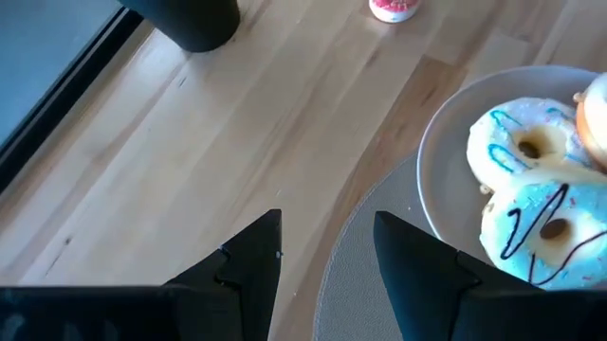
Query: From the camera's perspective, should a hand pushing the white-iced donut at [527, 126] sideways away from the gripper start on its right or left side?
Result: left
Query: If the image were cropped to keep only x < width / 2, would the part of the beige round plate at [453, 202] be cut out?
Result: yes
